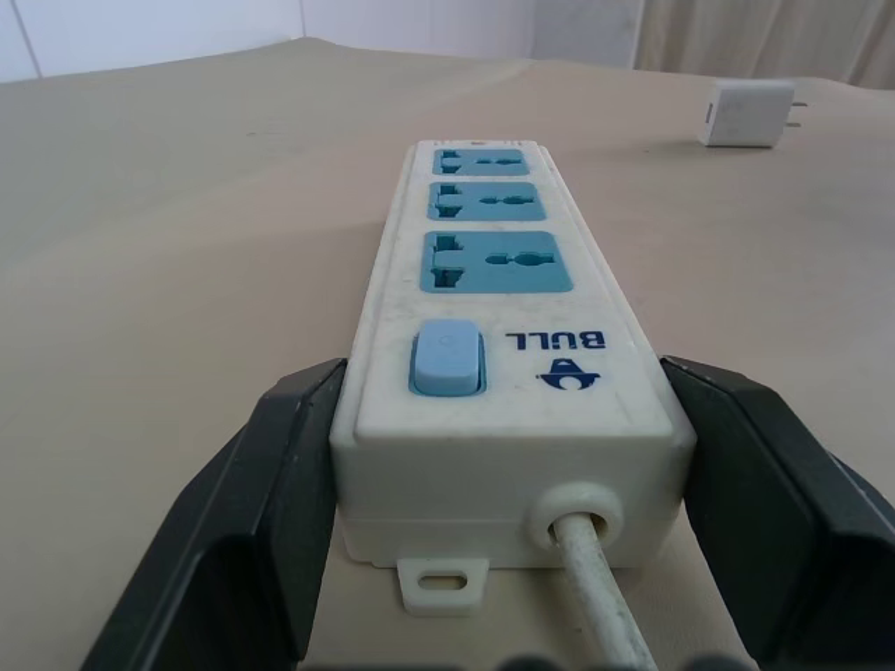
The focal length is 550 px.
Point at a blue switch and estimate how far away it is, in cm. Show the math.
Position in the image: (445, 366)
Edges: (413, 357), (481, 357)
Apparent size = 481 − 413 = 68 px
True size ≈ 1.1 cm
Depth = focal length × true size ÷ apparent size = 550 × 1.1 ÷ 68 = 8.9 cm
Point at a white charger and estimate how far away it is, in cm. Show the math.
Position in the image: (747, 115)
Edges: (751, 146), (753, 80)
Apparent size = √((753 − 751)² + (146 − 80)²) = 66 px
True size ≈ 3.9 cm
Depth = focal length × true size ÷ apparent size = 550 × 3.9 ÷ 66 = 32.5 cm
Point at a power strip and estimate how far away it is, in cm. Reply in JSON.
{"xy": [508, 404], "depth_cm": 8.8}
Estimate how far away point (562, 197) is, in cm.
16.9
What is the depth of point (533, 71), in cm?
58.8
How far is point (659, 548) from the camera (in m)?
0.10
